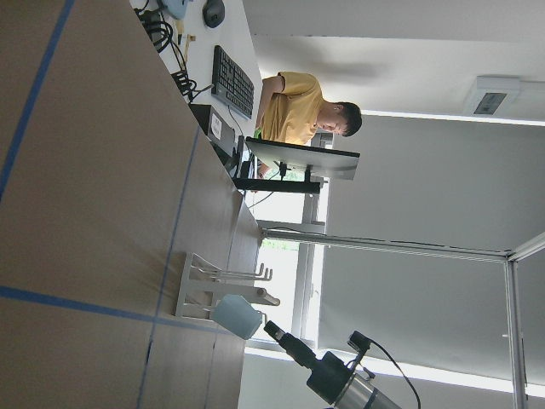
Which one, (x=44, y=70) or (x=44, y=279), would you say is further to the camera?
(x=44, y=279)

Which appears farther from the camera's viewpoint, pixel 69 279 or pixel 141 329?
pixel 141 329

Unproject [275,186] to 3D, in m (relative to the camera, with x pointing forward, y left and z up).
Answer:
(1.339, -0.009, 0.070)

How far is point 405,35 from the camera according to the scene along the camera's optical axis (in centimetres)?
215.4

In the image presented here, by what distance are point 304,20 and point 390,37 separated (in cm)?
49.9

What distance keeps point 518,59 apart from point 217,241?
209.2 centimetres

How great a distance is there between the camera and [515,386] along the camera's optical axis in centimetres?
126.4

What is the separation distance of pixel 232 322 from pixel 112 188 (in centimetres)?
37.4

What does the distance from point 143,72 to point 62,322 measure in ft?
1.21

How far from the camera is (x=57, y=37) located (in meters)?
0.42

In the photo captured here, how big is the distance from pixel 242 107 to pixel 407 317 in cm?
176.7

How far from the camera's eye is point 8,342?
0.40 meters

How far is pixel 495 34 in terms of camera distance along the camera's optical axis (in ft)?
6.78

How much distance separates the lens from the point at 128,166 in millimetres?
585

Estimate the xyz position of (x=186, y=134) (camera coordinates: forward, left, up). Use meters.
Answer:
(0.781, 0.171, 0.143)

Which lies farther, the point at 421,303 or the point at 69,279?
the point at 421,303

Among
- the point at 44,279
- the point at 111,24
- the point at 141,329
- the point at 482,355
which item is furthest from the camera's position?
the point at 482,355

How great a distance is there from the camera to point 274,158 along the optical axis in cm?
124.0

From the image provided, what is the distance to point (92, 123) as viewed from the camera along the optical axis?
0.50m

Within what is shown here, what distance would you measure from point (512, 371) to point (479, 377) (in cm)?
123.0

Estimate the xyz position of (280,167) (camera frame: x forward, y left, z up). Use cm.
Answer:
(135.4, -2.6, 13.4)

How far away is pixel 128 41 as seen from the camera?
21.81 inches

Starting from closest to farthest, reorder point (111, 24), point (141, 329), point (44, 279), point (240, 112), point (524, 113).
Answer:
point (44, 279), point (111, 24), point (141, 329), point (240, 112), point (524, 113)
